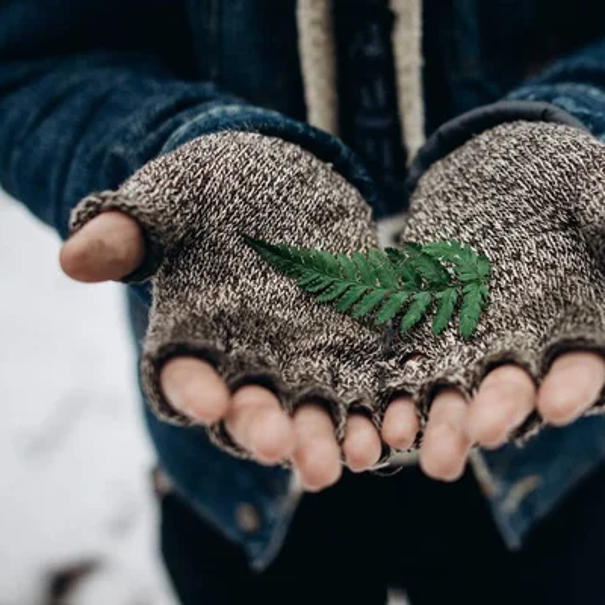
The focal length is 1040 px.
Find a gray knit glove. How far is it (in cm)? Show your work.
Position in the image: (238, 280)
Edge pixels: (180, 147), (338, 437)
Size in the image = sqrt((338 - 180)^2 + (437 - 147)^2) = 330 px
Physical size: about 12.5 cm
Depth = focal length * physical size / size in the image = 1040 * 12.5 / 330 = 39.4 cm
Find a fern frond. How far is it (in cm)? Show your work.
Position in the image: (390, 282)
Edge pixels: (245, 242), (487, 294)
Size in the image = sqrt((487 - 245)^2 + (294 - 242)^2) = 248 px
Physical size: about 9.7 cm
Depth = focal length * physical size / size in the image = 1040 * 9.7 / 248 = 40.7 cm
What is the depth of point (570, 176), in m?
0.394
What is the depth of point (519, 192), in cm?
41.2
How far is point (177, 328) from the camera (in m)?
0.364
